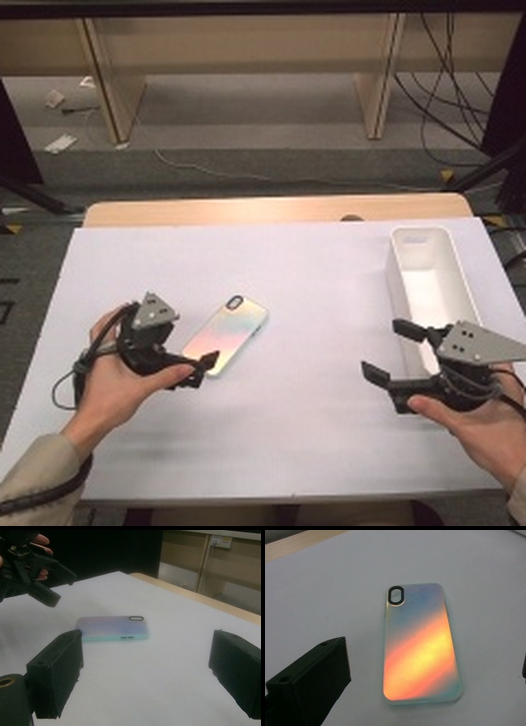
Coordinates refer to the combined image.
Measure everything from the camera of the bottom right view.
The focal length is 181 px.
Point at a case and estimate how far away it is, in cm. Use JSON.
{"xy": [421, 644], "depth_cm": 19.4}
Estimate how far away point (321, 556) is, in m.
0.284
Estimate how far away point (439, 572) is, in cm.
26.7
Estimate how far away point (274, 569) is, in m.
0.264
